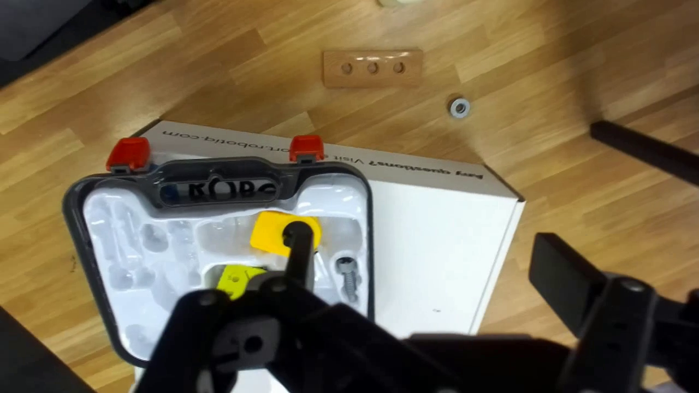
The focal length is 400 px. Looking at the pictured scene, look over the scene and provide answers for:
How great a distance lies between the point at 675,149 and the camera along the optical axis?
41.0 centimetres

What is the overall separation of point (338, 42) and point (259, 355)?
1.313 ft

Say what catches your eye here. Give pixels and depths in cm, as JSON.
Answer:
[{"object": "eraser", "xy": [236, 280], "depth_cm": 39.5}, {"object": "grey screw", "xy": [347, 275], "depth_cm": 40.2}]

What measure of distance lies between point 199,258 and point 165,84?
0.213 m

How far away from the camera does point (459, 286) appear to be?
477 mm

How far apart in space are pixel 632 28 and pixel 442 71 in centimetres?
22.1

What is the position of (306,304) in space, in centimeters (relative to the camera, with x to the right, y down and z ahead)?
(-1.2, 2.8, 10.6)

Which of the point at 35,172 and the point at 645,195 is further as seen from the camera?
the point at 645,195

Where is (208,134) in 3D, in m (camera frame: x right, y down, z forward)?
(-0.159, -0.073, 0.454)

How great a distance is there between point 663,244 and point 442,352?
67.7 centimetres

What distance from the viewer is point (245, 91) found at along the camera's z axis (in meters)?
0.467

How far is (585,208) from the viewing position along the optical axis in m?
0.563

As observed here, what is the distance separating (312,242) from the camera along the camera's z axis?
0.475ft

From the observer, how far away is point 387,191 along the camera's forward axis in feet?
1.348

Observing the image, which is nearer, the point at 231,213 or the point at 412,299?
the point at 231,213

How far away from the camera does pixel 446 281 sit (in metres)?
0.473

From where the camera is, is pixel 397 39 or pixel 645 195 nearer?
pixel 397 39

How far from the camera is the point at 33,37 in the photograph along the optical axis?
42.3 centimetres
